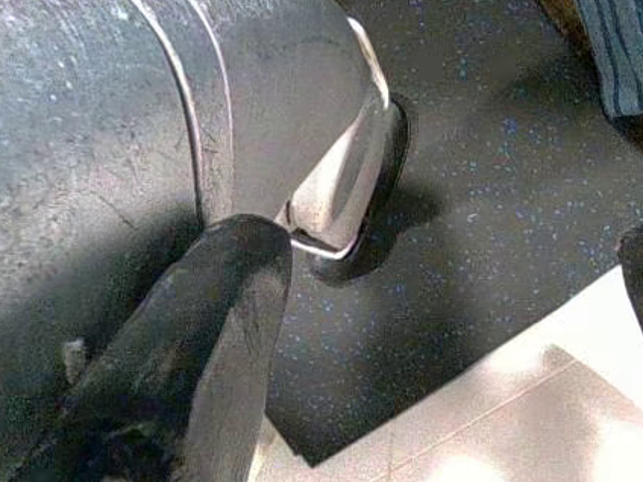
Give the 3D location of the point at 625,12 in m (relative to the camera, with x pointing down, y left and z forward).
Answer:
(-0.173, -0.231, 0.442)

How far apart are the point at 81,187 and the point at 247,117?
5.6cm

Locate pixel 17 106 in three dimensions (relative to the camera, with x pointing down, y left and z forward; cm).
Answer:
(-1.5, 3.3, 7.0)

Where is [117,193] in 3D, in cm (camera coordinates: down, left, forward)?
(-0.6, 2.5, 7.9)

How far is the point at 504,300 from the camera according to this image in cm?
66.5

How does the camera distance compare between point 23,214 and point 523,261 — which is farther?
point 523,261

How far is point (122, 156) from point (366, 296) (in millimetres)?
612

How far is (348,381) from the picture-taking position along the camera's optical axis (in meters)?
0.714

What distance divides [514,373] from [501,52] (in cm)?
33.1

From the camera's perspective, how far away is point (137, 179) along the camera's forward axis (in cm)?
8.3

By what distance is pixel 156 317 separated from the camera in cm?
7.2

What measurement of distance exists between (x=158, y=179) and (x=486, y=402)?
58.5 cm

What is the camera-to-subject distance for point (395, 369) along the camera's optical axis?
2.311 ft

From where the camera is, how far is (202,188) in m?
0.105

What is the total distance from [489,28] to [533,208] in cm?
19.2

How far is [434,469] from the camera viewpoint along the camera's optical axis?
59.5cm

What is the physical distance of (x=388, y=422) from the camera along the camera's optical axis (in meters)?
0.715

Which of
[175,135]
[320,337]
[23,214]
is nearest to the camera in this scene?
[23,214]

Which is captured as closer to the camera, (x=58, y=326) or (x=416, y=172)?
(x=58, y=326)

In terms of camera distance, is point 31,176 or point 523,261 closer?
point 31,176

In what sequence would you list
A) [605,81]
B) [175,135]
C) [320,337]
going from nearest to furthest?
1. [175,135]
2. [605,81]
3. [320,337]

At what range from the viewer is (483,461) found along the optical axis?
567 millimetres

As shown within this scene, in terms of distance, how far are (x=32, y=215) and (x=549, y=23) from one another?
24.84 inches
